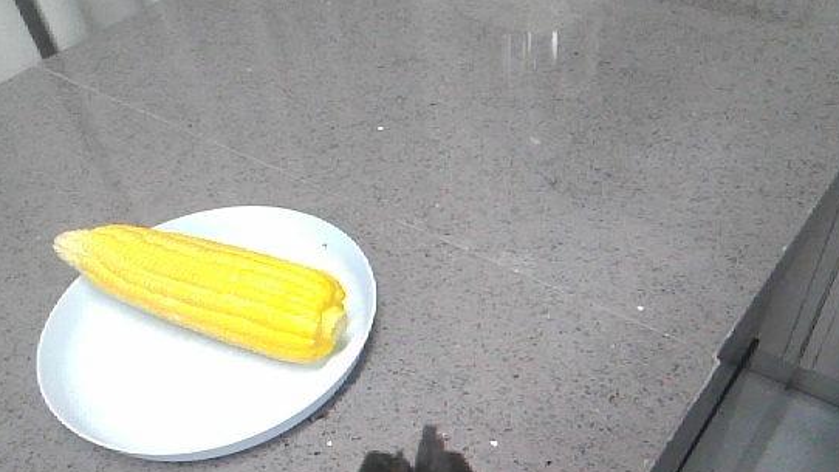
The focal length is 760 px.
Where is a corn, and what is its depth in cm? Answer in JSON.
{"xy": [276, 307], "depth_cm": 37.9}
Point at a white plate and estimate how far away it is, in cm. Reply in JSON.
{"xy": [144, 387], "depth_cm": 40.7}
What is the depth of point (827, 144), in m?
0.493
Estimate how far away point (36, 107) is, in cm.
63.5
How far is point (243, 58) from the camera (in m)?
0.658
